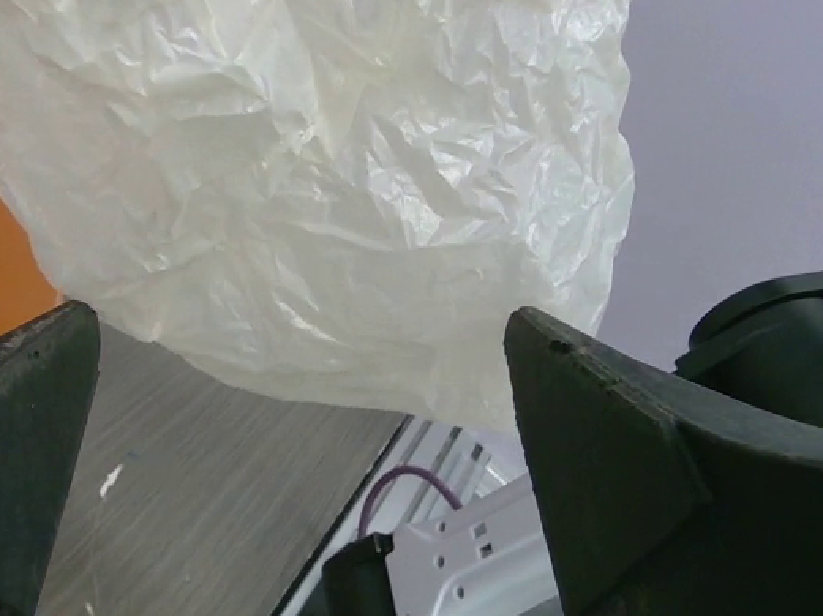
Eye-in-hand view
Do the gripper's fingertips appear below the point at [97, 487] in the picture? no
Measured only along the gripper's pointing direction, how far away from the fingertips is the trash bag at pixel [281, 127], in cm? 2.3cm
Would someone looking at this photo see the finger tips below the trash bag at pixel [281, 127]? yes
